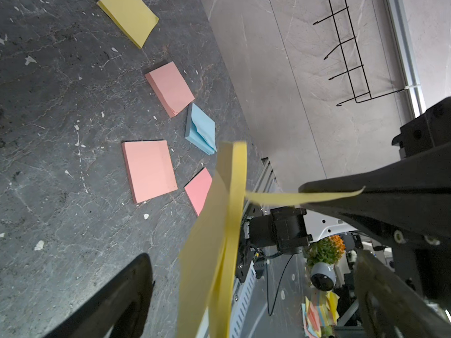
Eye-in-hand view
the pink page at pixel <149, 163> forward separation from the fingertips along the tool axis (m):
0.21
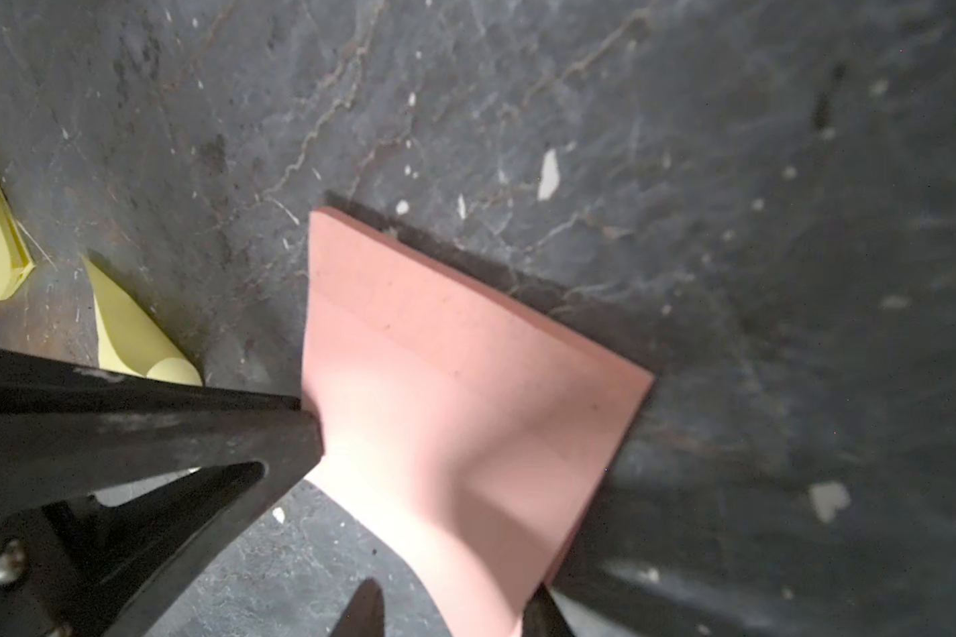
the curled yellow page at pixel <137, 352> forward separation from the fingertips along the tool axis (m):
0.08
